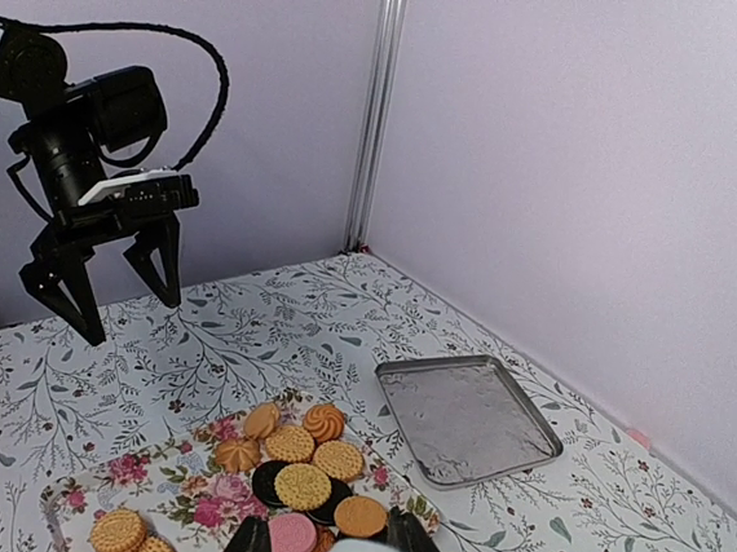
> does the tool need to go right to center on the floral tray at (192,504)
No
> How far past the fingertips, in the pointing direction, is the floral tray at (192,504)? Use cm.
17.4
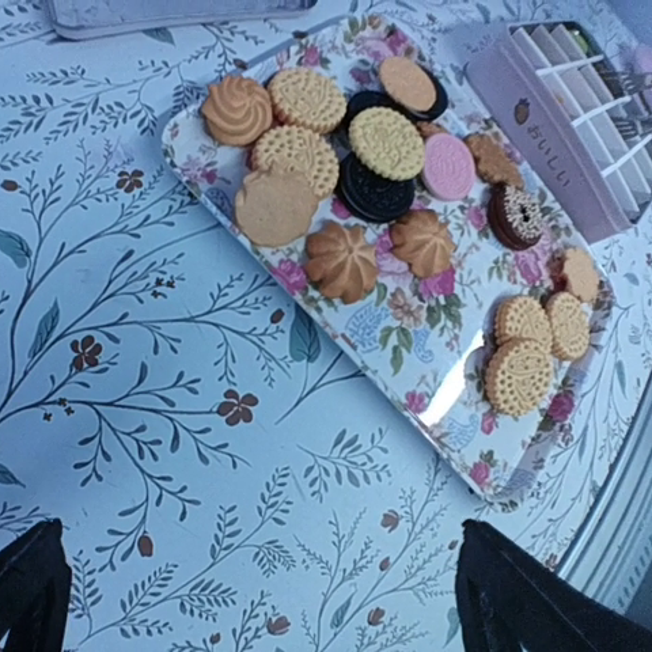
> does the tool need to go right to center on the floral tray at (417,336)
Yes
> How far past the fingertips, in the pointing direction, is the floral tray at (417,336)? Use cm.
15.7
